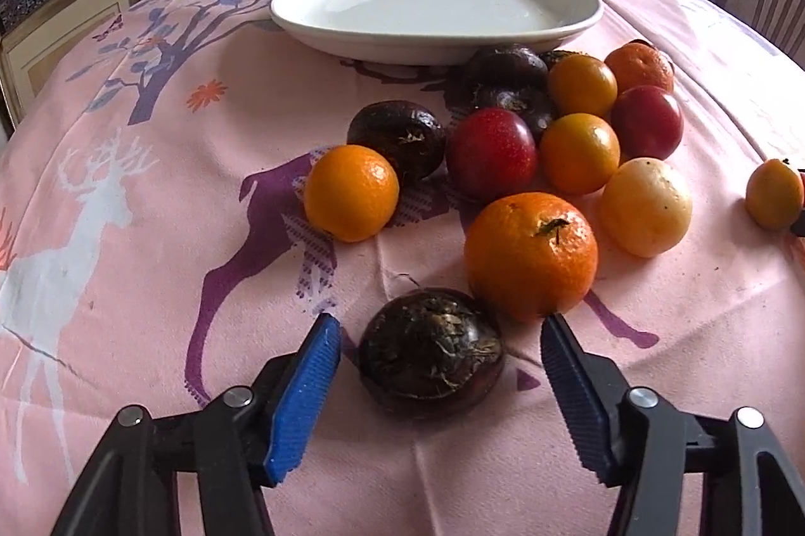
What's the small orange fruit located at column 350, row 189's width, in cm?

3.5 centimeters

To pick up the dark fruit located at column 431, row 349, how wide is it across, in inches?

1.7 inches

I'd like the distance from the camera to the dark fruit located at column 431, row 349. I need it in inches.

4.0 inches

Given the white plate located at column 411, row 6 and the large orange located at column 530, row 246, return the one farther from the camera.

the white plate

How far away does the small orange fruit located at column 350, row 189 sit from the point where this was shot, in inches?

5.4 inches

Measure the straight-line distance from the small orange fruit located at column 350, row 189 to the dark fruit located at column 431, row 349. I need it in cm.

6.6 centimeters

